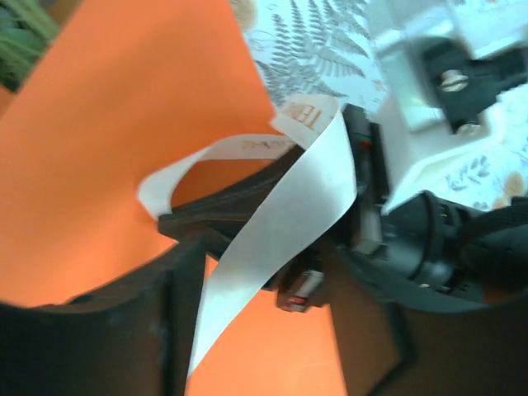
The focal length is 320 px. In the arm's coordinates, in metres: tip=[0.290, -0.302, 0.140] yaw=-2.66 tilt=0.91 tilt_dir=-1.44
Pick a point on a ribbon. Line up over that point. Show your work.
Ribbon: pixel (272, 214)
Spot straight below the gripper: (263, 239)
Error right in the image ≈ 0.001 m
Error up in the image ≈ 0.012 m
Image right, in the arm's axes = (cos(yaw), sin(yaw)) = (cos(-2.66), sin(-2.66)) = (-0.886, -0.463)
Image up, in the arm's axes = (-sin(yaw), cos(yaw)) = (0.463, -0.886)
Move = error right * image right + error up * image up = 0.001 * (-0.886, -0.463) + 0.012 * (0.463, -0.886) = (0.005, -0.011) m
Goal = tip + move = (0.290, -0.302) + (0.005, -0.011) = (0.295, -0.313) m
Length of the move = sqrt(0.005^2 + (-0.011)^2) = 0.012 m
Already lined up (within 0.02 m)? 0.012 < 0.02, so yes
